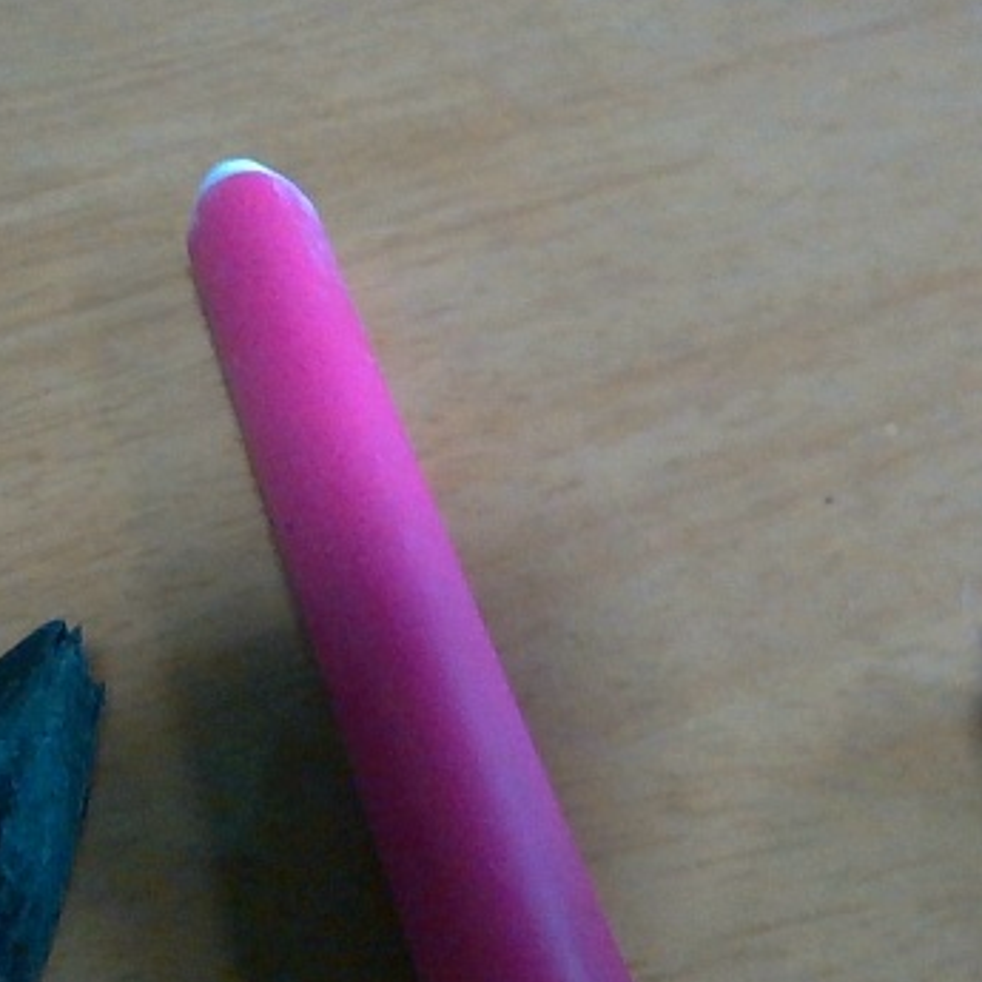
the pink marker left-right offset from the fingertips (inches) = left: 0.5
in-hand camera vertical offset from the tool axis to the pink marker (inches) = up: 0.2
